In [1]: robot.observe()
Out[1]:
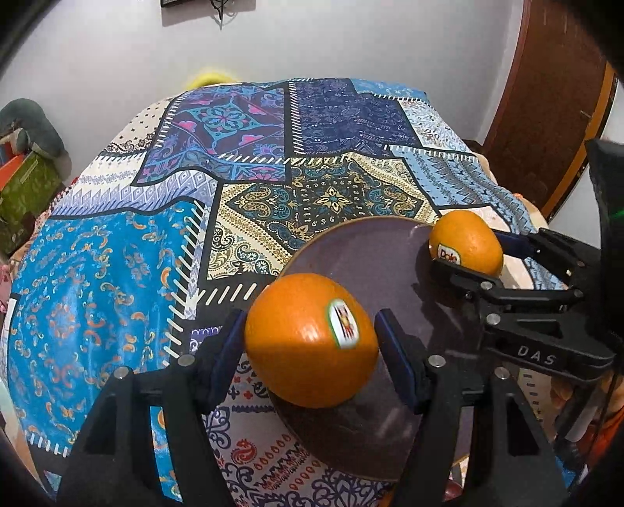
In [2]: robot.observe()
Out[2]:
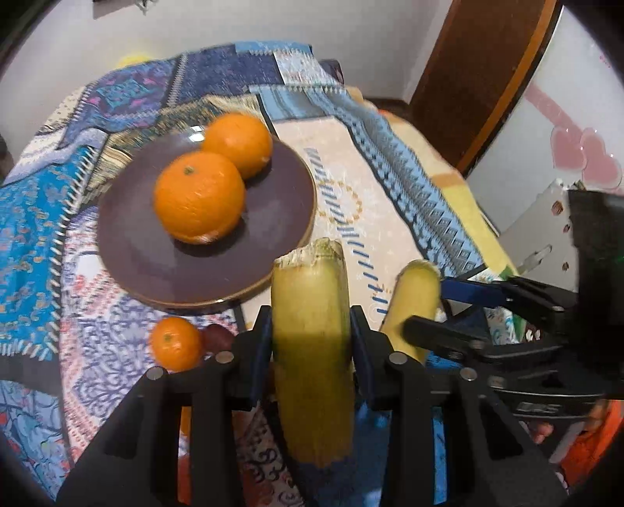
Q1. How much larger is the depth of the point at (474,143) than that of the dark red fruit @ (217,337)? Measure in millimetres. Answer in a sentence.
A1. That's about 814 mm.

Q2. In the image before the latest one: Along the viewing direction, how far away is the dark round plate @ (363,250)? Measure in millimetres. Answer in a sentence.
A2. Its depth is about 179 mm.

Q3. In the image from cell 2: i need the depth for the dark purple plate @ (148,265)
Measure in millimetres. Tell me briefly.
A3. Roughly 146 mm.

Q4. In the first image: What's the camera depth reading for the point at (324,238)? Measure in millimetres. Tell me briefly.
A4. Approximately 177 mm.

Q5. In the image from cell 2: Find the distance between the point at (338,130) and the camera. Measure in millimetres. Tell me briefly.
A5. Somewhere near 282 mm.

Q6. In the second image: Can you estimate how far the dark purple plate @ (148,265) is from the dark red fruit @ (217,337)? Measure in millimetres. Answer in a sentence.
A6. I'd say 78 mm.

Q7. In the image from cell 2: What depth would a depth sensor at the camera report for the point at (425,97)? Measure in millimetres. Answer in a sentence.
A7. It's roughly 1614 mm from the lens.

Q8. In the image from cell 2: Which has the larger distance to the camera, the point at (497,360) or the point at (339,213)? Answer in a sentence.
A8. The more distant is the point at (339,213).

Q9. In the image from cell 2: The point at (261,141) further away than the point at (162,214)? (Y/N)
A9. Y

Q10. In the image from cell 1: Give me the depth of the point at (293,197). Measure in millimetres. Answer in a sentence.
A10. It's roughly 243 mm from the lens.

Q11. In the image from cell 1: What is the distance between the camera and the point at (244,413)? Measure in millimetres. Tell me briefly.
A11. 111 mm or so.

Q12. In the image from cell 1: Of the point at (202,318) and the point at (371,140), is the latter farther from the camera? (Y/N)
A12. Y

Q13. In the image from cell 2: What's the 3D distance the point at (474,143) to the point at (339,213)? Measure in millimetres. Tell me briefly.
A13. About 1204 mm, straight-line.

